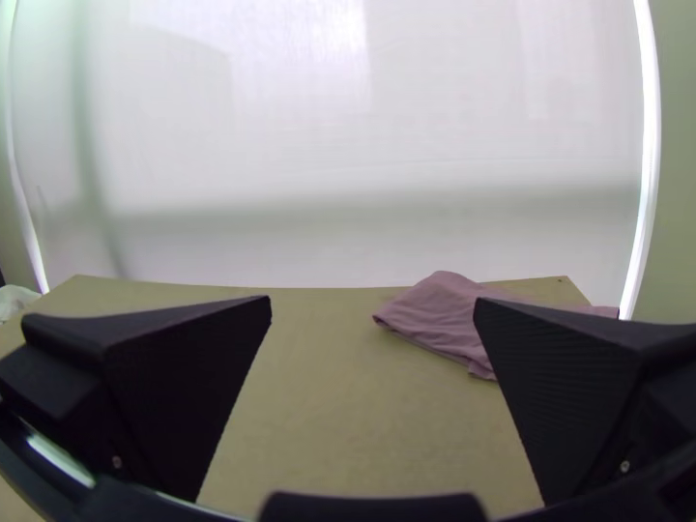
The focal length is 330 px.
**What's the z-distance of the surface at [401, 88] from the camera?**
51.1 centimetres.

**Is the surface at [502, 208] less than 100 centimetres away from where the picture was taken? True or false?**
True.

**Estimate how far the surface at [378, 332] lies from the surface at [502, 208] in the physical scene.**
33.8 centimetres.

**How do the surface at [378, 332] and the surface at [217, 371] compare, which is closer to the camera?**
The surface at [217, 371].

